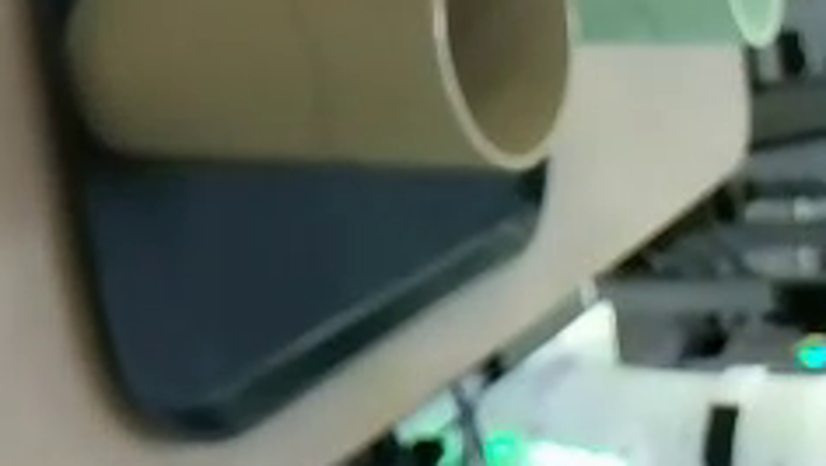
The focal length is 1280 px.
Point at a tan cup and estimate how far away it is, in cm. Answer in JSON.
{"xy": [390, 36], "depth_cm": 34.7}
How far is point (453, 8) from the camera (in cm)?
41.6
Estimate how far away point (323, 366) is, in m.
0.528
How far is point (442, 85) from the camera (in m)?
0.342
